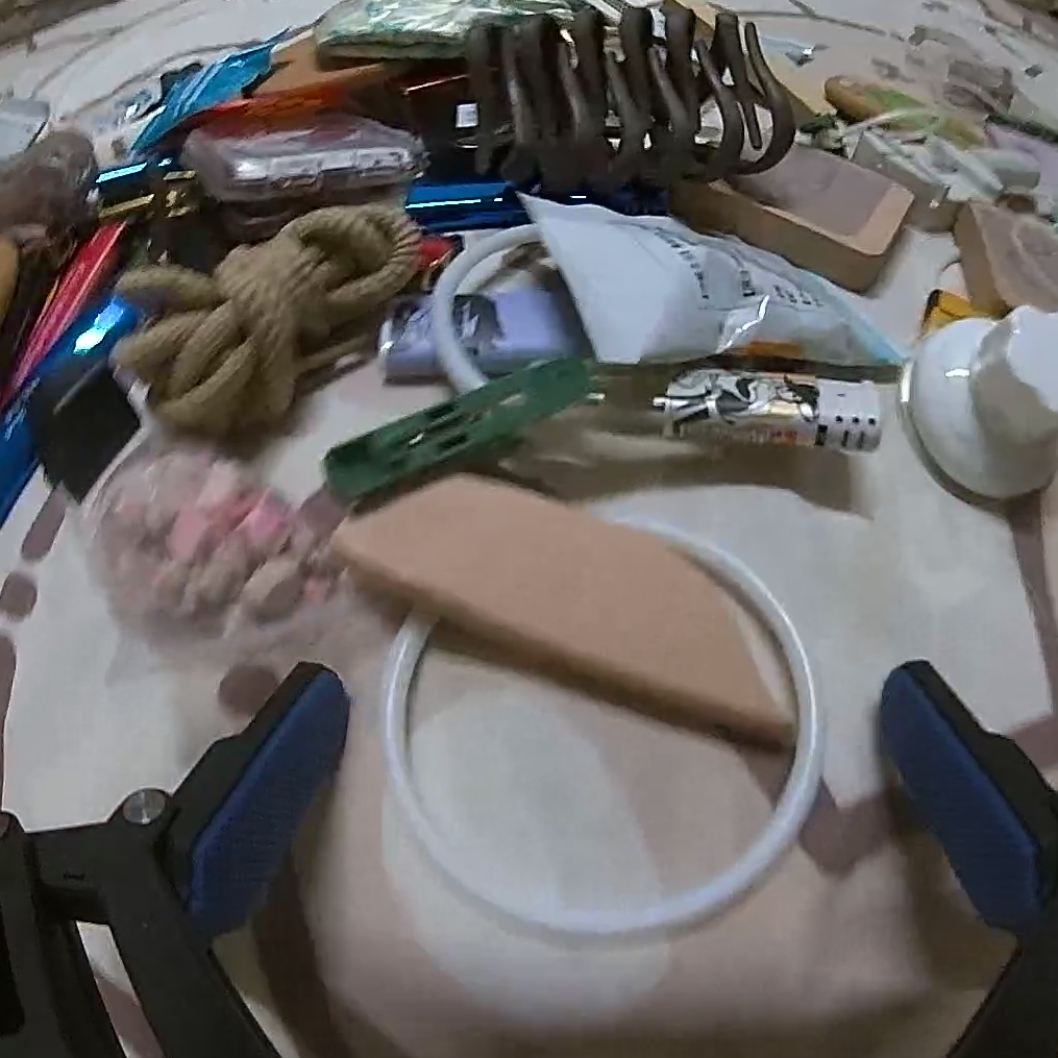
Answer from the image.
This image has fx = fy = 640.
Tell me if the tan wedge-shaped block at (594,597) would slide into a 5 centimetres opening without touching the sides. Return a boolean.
true
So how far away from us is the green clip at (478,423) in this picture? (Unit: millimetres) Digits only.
115
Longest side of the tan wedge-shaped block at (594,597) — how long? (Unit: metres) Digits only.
0.074
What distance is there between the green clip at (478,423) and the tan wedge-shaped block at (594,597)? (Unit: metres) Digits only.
0.038
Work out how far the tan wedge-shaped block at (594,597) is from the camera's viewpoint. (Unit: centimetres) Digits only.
10.8
